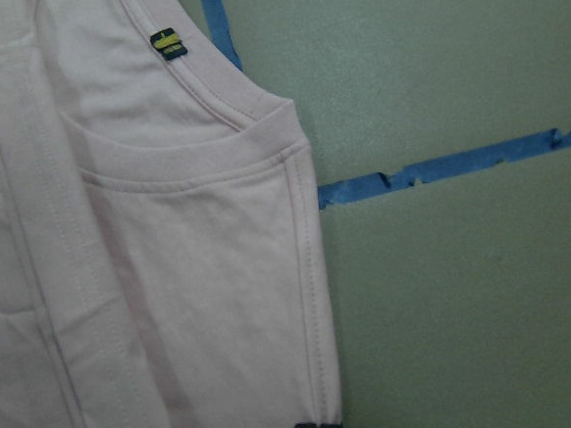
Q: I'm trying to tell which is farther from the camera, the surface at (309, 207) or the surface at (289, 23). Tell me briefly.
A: The surface at (289, 23) is the farther one.
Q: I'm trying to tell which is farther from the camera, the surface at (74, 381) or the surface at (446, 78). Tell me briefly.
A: The surface at (446, 78) is the farther one.
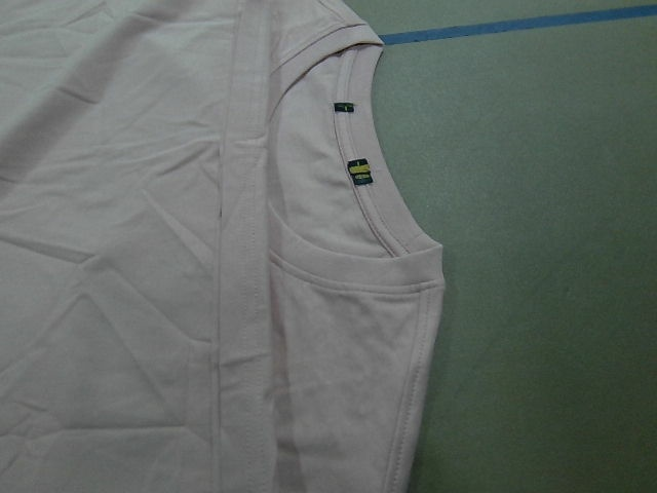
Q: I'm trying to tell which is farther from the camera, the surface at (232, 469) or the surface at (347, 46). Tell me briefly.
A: The surface at (347, 46) is the farther one.
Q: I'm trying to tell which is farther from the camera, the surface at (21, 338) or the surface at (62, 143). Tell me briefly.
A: The surface at (62, 143) is the farther one.
